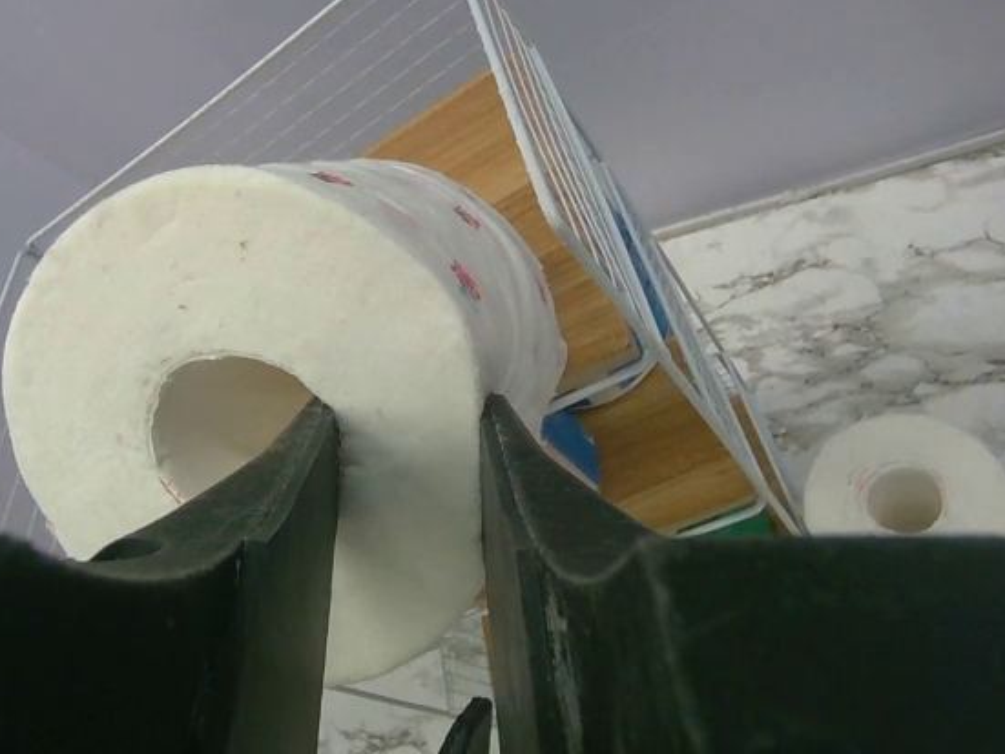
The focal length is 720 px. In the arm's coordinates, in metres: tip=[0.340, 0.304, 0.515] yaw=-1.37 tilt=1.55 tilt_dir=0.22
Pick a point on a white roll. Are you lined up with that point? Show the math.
White roll: pixel (216, 296)
Spot straight below the gripper: (413, 414)
Gap right in the image ≈ -0.013 m
Gap up in the image ≈ 0.010 m
Image right, in the arm's axes = (cos(yaw), sin(yaw)) = (cos(-1.37), sin(-1.37)) = (0.199, -0.980)
Image up, in the arm's axes = (-sin(yaw), cos(yaw)) = (0.980, 0.199)
Move = gap right × image right + gap up × image up = -0.013 × (0.199, -0.980) + 0.010 × (0.980, 0.199) = (0.007, 0.015) m
Goal = tip + move = (0.340, 0.304) + (0.007, 0.015) = (0.347, 0.319) m
Distance to move = √(0.007² + 0.015²) = 0.017 m
Lined up (within 0.02 m)? 0.017 < 0.02, so yes
